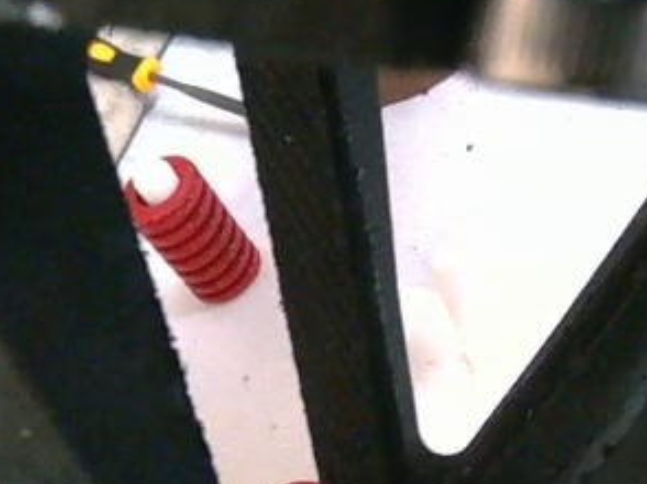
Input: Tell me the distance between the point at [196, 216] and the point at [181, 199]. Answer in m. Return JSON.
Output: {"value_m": 0.009}
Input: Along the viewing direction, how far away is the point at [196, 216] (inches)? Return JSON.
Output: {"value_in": 11.9}
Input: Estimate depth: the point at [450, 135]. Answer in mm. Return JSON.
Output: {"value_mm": 357}
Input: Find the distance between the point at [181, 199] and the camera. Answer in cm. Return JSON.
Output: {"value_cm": 29.5}
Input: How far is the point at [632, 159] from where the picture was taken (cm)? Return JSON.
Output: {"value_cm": 31.1}
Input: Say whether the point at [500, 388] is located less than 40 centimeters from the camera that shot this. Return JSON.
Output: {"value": true}
